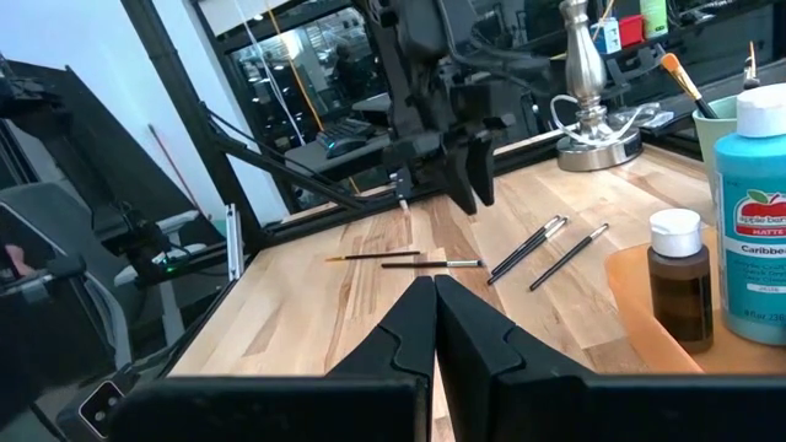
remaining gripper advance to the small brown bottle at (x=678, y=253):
13 cm
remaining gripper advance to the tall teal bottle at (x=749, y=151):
12 cm
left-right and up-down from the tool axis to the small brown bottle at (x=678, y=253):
right by 16 cm; down by 5 cm
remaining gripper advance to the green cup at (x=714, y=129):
27 cm
